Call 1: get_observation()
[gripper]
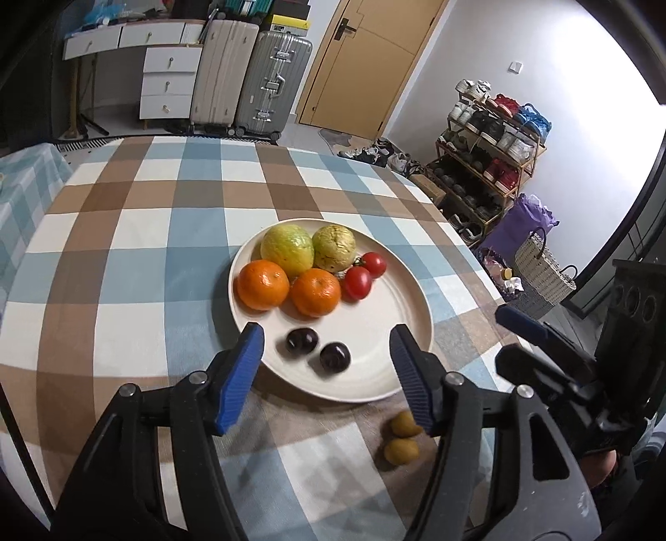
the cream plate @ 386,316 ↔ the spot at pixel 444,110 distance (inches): 95
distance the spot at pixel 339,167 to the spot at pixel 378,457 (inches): 20
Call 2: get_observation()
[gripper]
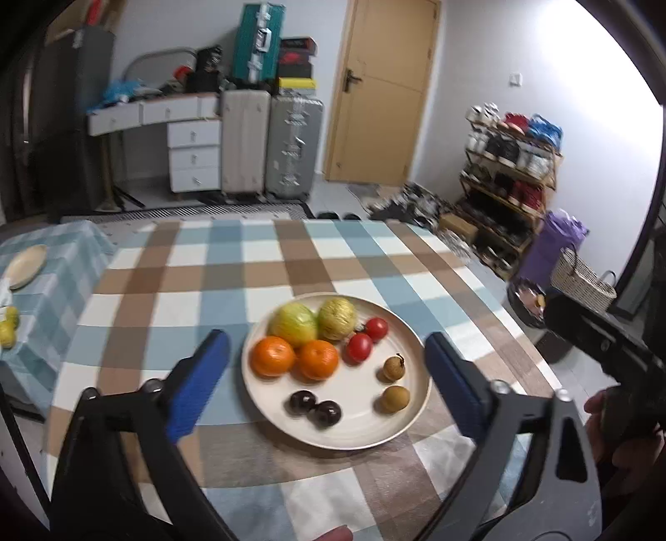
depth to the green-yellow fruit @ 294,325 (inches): 11
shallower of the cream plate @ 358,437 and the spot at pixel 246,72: cream plate @ 358,437
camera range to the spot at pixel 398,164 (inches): 102
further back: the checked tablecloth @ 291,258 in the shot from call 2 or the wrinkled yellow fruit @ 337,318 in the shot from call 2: checked tablecloth
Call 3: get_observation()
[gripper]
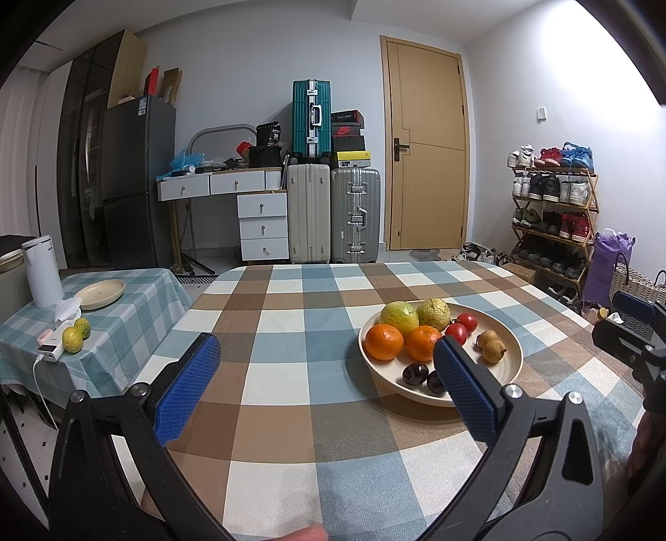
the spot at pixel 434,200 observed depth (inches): 98
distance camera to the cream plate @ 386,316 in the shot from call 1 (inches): 11
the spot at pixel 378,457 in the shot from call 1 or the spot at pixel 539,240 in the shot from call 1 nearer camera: spot at pixel 378,457 in the shot from call 1
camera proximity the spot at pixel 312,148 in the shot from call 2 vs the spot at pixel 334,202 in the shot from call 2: spot at pixel 312,148 in the shot from call 2
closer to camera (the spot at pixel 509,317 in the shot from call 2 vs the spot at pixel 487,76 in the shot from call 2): spot at pixel 509,317 in the shot from call 2
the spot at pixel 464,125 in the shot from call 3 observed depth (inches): 90
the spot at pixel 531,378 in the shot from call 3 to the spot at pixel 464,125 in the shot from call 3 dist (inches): 116
